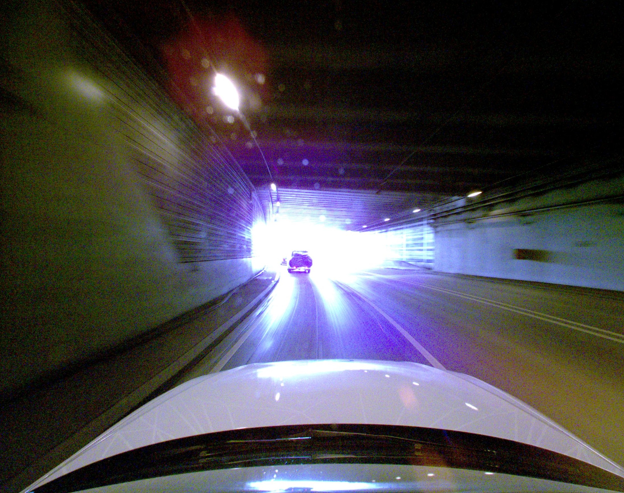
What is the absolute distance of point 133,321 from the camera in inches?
198

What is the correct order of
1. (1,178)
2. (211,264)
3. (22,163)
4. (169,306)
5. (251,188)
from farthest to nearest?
(251,188) > (211,264) > (169,306) > (22,163) > (1,178)

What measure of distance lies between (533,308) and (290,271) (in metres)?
17.4

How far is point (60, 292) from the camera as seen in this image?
3.63 m

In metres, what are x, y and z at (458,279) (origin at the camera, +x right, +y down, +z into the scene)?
(7.90, 1.72, 14.76)

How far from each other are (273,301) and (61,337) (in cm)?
578

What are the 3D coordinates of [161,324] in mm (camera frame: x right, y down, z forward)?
(-3027, 1568, 5884)

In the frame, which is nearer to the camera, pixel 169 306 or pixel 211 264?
pixel 169 306

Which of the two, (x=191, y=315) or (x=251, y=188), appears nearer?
(x=191, y=315)

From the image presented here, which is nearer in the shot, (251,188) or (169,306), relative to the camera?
(169,306)

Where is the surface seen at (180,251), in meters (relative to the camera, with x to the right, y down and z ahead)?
(-3.03, 0.11, 6.74)

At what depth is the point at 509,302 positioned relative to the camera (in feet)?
25.1

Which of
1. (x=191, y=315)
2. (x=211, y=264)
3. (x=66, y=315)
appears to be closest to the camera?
(x=66, y=315)

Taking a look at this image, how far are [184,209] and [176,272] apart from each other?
1.54 metres

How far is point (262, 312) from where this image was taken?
24.4 feet

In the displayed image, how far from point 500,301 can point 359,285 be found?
6.00 metres

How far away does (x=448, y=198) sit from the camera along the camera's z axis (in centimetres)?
1852

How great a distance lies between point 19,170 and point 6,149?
0.71ft

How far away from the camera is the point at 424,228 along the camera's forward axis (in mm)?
25446

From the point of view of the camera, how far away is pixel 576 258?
10.5 meters

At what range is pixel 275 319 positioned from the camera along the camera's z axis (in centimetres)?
667

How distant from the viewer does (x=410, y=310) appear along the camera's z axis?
282 inches

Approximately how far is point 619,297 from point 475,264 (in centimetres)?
890
